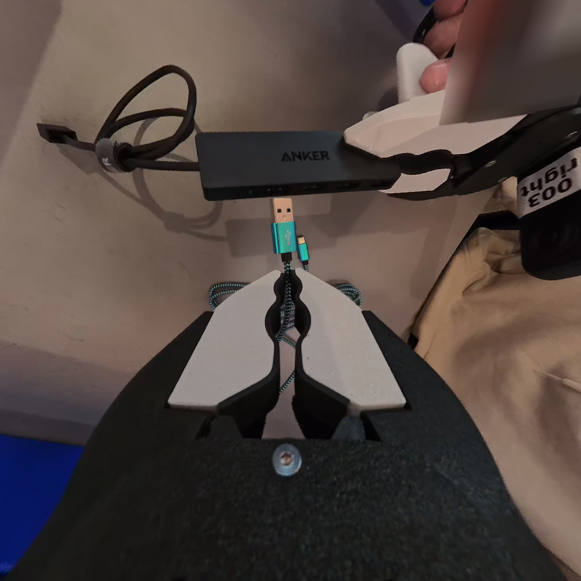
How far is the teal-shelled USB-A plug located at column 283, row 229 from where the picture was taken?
around 0.132 m
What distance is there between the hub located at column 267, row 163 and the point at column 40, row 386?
around 0.283 m
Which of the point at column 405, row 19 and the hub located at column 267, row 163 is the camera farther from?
the point at column 405, row 19
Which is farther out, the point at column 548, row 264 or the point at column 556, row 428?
the point at column 556, row 428
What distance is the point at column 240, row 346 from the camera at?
around 0.080 m
